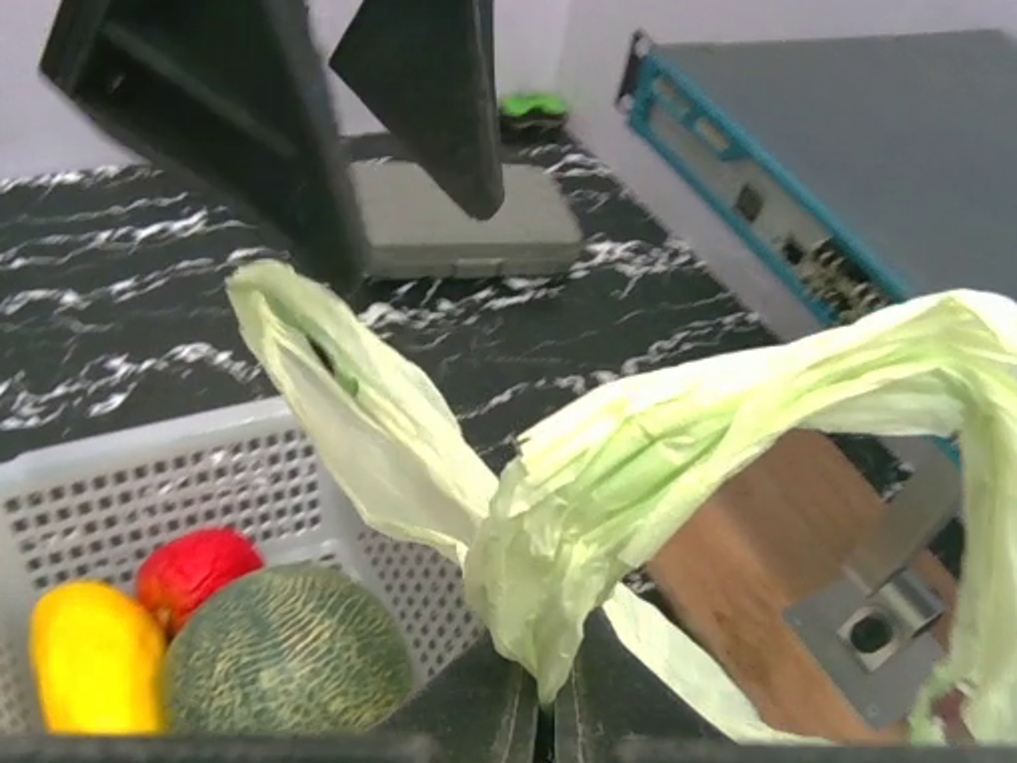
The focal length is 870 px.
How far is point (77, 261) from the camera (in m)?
0.685
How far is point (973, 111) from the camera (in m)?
0.473
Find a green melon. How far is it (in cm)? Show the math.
Location: (285, 661)
Edges: (168, 653), (406, 646)
Apparent size = √((406 - 168)² + (653 - 646)²) = 238 px
Physical size ≈ 10.9 cm
Distance from the camera = focal length × physical size / apparent size = 870 × 10.9 / 238 = 39.8 cm
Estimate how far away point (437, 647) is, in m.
0.492
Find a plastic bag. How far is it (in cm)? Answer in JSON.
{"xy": [619, 471], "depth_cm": 8.4}
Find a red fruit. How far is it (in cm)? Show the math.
Location: (189, 567)
Edges: (146, 607), (239, 534)
Apparent size = √((239 - 146)² + (607 - 534)²) = 118 px
Physical size ≈ 6.1 cm
Distance from the camera = focal length × physical size / apparent size = 870 × 6.1 / 118 = 45.0 cm
